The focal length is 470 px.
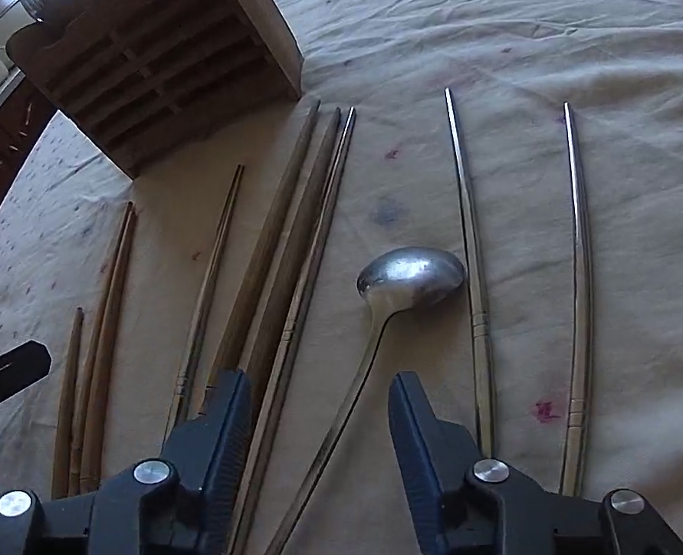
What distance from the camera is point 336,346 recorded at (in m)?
0.158

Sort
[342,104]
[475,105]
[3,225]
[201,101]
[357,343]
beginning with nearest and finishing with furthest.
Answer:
[357,343] → [475,105] → [342,104] → [201,101] → [3,225]

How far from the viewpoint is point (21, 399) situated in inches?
8.81

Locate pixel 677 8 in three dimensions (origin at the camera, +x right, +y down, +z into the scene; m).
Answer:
(0.182, -0.140, 0.173)

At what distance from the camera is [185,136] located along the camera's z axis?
0.287 m

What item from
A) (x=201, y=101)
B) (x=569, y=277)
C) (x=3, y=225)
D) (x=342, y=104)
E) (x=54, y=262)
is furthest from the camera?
(x=3, y=225)

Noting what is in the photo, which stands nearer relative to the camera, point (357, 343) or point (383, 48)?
point (357, 343)

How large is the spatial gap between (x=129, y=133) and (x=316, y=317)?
0.668 feet

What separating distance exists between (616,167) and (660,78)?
0.197 ft

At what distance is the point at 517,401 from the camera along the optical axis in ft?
0.399

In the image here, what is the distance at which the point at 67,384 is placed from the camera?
206mm

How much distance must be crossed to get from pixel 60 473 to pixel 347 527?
0.463ft

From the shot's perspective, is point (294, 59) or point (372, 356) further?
point (294, 59)

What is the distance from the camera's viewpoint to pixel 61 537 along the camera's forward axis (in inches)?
2.40

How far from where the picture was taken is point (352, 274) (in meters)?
0.173

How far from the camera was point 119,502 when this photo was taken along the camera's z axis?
0.067 metres

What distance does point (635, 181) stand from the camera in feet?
0.459

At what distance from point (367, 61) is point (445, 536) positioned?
251 millimetres

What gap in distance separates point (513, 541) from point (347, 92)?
0.234 m

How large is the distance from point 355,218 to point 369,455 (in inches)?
3.73

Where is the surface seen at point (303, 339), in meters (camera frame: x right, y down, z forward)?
(-0.013, 0.022, 0.166)

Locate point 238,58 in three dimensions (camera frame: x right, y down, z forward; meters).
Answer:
(-0.057, -0.124, 0.243)
